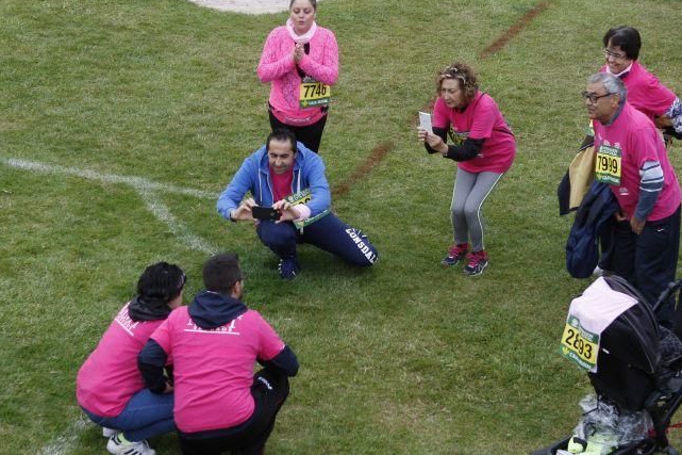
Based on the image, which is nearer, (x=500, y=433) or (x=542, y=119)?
(x=500, y=433)

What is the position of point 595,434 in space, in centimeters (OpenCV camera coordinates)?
(143, 116, 583)

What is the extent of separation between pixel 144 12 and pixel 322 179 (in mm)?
6268

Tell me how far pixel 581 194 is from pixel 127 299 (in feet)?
11.3

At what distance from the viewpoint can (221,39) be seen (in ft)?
40.9

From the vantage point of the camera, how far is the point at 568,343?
18.7ft

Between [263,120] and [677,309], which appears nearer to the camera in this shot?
[677,309]

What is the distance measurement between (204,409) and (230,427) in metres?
0.18

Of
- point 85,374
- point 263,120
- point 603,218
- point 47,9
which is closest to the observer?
point 85,374

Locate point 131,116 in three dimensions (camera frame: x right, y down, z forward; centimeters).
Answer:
(-216, -114, 1050)

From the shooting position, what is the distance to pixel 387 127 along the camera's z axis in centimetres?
1063

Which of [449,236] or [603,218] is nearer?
[603,218]

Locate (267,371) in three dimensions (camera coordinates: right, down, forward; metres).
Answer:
(-0.42, 0.83, 5.92)

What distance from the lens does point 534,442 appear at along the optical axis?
6333 millimetres

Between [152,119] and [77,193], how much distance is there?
1.70 m

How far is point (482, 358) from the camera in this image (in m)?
7.13

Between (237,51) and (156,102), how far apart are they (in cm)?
172

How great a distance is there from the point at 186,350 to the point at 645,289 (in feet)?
11.3

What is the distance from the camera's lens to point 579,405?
6.62 metres

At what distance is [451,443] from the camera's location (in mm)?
6282

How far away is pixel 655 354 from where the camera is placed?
5540 millimetres

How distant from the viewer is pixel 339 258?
329 inches

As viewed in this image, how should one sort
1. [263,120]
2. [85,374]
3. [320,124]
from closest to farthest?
1. [85,374]
2. [320,124]
3. [263,120]
